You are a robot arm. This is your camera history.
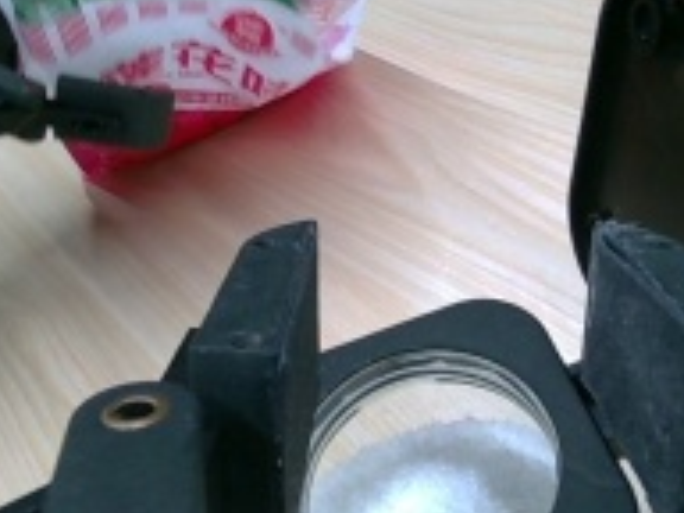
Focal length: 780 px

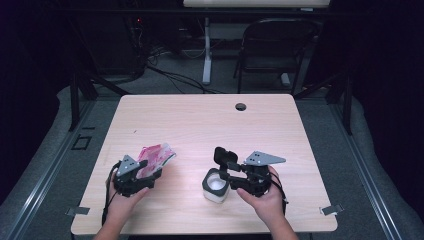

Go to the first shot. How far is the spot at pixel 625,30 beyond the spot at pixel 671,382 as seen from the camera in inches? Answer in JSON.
{"value_in": 2.3}
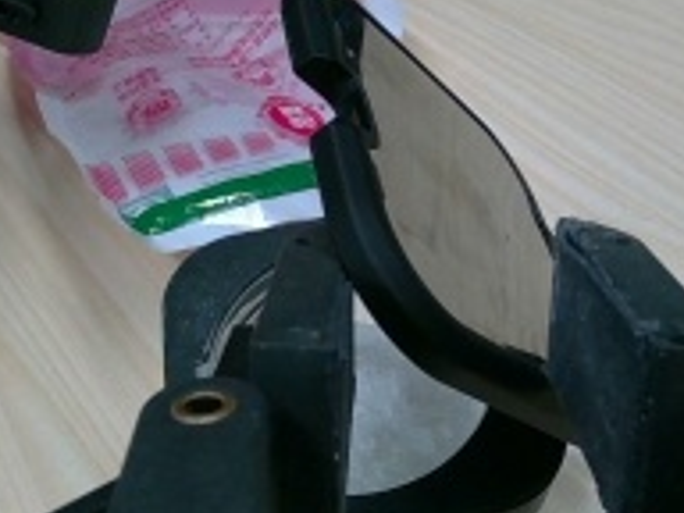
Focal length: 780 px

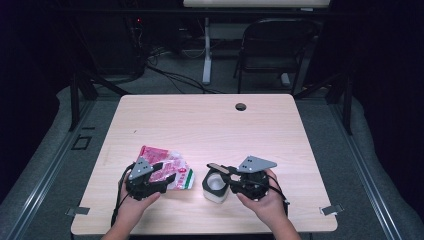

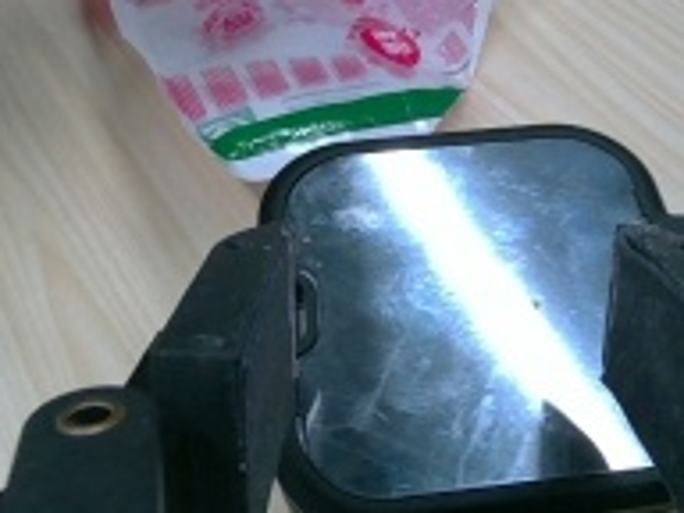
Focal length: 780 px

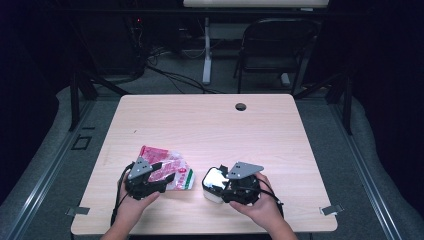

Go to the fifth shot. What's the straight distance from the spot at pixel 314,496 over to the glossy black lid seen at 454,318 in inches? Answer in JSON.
{"value_in": 1.5}
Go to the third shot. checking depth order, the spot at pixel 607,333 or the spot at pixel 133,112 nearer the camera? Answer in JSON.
{"value": "spot at pixel 607,333"}
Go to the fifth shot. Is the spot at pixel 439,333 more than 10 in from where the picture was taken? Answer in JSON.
{"value": false}
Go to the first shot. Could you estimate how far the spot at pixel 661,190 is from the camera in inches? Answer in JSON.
{"value_in": 5.4}
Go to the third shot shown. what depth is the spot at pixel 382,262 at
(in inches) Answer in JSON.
{"value_in": 3.6}
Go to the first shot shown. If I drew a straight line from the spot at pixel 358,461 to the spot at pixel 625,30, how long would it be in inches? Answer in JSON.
{"value_in": 4.4}
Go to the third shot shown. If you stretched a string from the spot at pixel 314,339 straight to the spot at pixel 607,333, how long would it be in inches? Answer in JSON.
{"value_in": 1.2}
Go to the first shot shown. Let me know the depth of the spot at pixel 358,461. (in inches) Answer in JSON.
{"value_in": 7.2}
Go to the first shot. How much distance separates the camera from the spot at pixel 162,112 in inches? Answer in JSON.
{"value_in": 11.0}
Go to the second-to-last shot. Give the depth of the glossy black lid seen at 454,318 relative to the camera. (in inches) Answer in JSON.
{"value_in": 5.2}
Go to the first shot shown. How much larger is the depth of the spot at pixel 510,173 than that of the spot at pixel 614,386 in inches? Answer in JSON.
{"value_in": 9.4}
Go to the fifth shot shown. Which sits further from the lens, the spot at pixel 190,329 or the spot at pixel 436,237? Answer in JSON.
{"value": "spot at pixel 436,237"}
